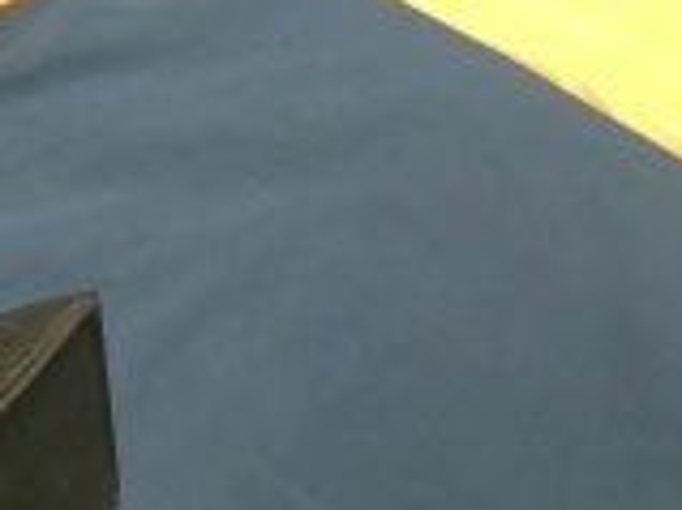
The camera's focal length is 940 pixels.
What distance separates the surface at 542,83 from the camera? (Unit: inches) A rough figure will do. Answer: I'd estimate 14 inches.
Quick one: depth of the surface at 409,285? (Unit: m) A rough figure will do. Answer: About 0.29 meters.
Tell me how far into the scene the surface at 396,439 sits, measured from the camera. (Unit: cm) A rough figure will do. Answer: Depth: 25 centimeters.
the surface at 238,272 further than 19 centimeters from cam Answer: yep
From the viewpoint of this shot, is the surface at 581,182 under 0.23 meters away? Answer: nope
